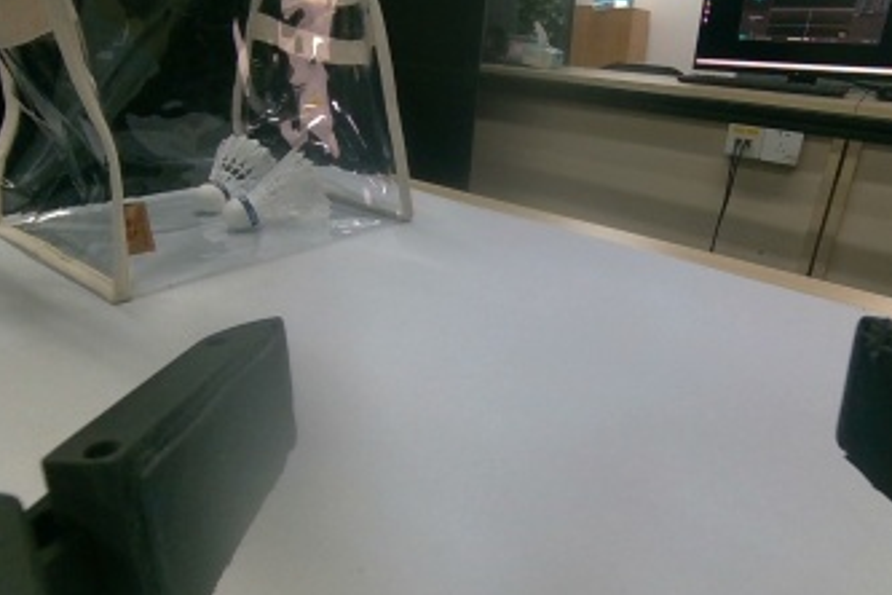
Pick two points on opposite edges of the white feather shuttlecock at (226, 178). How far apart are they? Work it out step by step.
Real size ≈ 6.4 cm
Edge pixels: (199, 210), (257, 143)
Size in the image = √((257 - 199)² + (210 - 143)²) = 89 px
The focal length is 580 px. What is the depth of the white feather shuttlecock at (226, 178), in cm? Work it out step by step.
Distance from the camera = focal length × real size / size in the image = 580 × 6.4 / 89 = 41.7 cm
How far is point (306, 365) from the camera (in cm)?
29.8
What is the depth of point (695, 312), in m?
0.385
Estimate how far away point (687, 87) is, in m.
1.170
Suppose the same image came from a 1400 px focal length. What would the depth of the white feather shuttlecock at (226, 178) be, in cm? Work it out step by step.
Distance from the camera = focal length × real size / size in the image = 1400 × 6.4 / 89 = 100.7 cm
